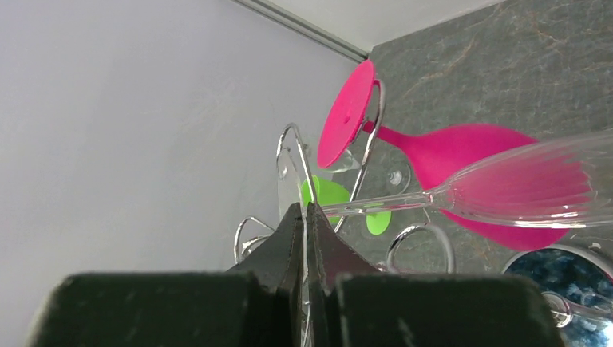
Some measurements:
Query: From the camera's point of view, is point (607,333) or point (12,305) farther away?
Result: Point (12,305).
Query: Need the farther of point (439,328) and point (455,84) from the camera.
Result: Point (455,84).
Query: Point (593,342) nearer to the lens than point (270,78)? True or false?
Result: True.
Query: How far away does point (183,249) sit from the point where this was shot in mm?
Result: 844 mm.
Query: Roughly how far is point (183,249) from point (593,342) in the actual scene in mm?
Result: 774 mm.
